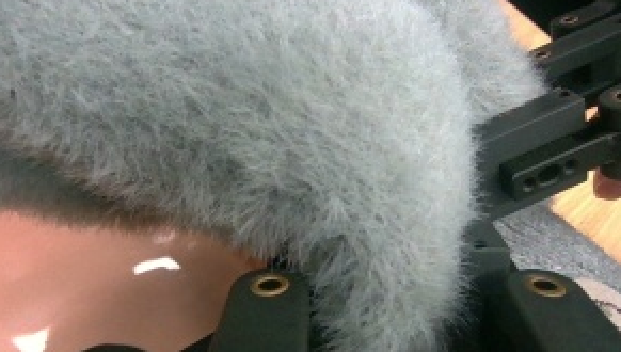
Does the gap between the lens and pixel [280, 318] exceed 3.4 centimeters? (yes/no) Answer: Yes.
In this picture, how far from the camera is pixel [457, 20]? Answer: ~11.0 centimeters.
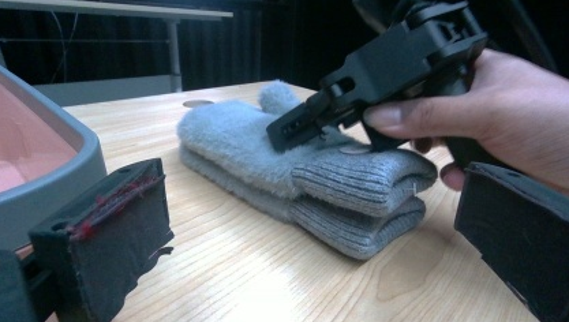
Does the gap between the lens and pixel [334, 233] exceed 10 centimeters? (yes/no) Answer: Yes.
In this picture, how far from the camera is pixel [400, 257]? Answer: ~19.2 centimeters.
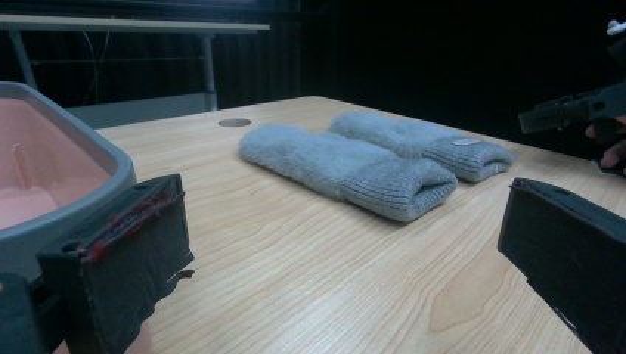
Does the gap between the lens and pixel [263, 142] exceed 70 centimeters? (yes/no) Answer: No.
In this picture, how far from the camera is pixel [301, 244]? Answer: ~22.0 centimeters.
